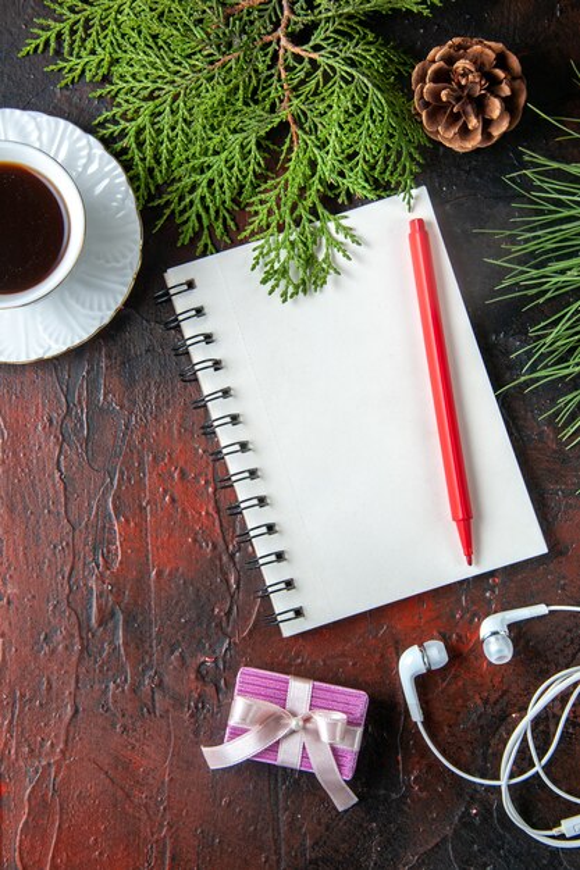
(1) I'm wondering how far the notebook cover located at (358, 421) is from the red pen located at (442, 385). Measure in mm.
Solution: ~39 mm
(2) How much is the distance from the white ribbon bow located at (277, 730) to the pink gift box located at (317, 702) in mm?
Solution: ~21 mm
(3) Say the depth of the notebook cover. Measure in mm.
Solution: ~642 mm
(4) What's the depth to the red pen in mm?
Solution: ~637 mm
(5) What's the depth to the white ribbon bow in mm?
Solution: ~626 mm
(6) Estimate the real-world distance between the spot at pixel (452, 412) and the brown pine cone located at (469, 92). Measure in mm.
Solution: ~133 mm
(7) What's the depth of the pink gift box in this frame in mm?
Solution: ~631 mm
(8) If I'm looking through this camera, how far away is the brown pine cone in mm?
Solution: ~617 mm
